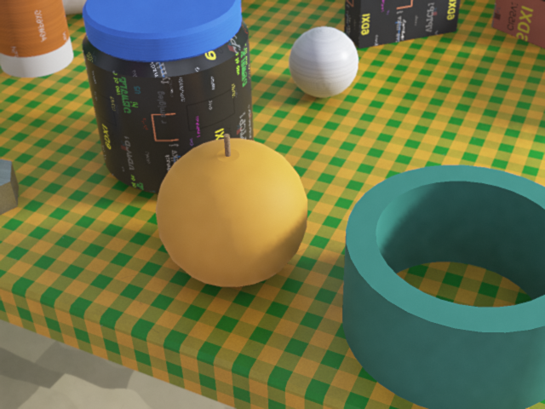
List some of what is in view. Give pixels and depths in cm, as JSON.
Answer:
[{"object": "ball", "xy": [323, 62], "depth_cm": 46.2}]

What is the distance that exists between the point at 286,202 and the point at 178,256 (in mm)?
52

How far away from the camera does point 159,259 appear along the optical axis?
37.8cm

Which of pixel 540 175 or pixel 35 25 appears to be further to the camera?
pixel 35 25

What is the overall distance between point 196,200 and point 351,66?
0.18 metres

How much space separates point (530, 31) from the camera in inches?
21.10

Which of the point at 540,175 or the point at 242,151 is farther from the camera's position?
the point at 540,175

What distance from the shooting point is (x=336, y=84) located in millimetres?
471

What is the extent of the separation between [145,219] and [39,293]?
0.07 m

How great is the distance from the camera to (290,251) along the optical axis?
1.116 ft

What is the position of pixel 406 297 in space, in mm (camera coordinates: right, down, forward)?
(49, 34, 287)

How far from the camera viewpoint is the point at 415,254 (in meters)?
0.36

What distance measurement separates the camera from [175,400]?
4.185 feet

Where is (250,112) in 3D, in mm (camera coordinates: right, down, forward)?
(-12, -49, 420)

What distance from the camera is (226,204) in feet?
1.05

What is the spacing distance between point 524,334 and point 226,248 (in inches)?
4.79

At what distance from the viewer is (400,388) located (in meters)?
0.31

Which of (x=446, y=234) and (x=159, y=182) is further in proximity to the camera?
(x=159, y=182)
